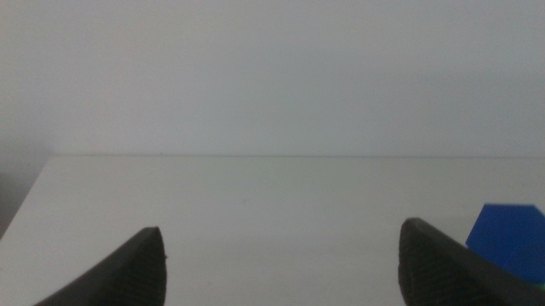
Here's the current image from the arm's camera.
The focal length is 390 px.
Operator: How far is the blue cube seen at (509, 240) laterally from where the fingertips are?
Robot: Right: 0.201 m.
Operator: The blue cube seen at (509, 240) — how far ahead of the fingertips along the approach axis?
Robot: About 0.184 m.
